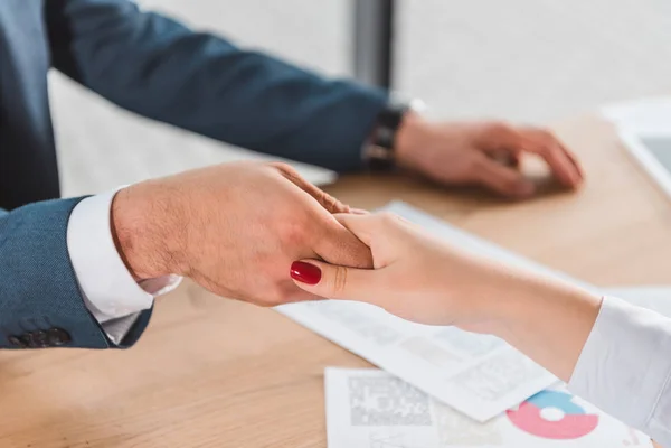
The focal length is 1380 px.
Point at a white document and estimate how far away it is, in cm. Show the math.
Location: (432, 346)
Opposite edges: (282, 306), (550, 384)
Apparent size = √((550 − 282)² + (384 − 306)²) = 279 px
Actual size ≈ 21.7 cm
Distance from the camera = focal length × actual size ÷ apparent size = 1380 × 21.7 ÷ 279 = 107.3 cm
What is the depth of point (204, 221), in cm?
98.5
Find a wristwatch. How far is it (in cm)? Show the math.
Location: (387, 134)
Opposite edges: (370, 169), (404, 101)
Apparent size = √((404 − 370)² + (169 − 101)²) = 76 px
Actual size ≈ 7.6 cm
Distance from the camera = focal length × actual size ÷ apparent size = 1380 × 7.6 ÷ 76 = 138.0 cm
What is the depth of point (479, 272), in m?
0.975
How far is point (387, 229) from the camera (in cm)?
98.3
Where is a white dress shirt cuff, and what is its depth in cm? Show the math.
Location: (107, 269)
Opposite edges: (79, 203), (131, 326)
Apparent size = √((131 − 79)² + (326 − 203)²) = 134 px
Actual size ≈ 9.8 cm
Distance from the camera = focal length × actual size ÷ apparent size = 1380 × 9.8 ÷ 134 = 100.9 cm
